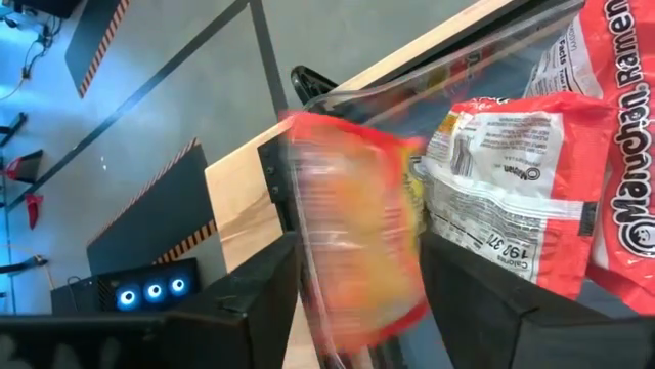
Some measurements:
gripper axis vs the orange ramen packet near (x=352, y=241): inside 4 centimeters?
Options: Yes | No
Yes
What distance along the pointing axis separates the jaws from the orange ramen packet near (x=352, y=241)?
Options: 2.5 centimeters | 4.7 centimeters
4.7 centimeters
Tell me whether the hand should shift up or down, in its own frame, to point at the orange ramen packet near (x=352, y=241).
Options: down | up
down
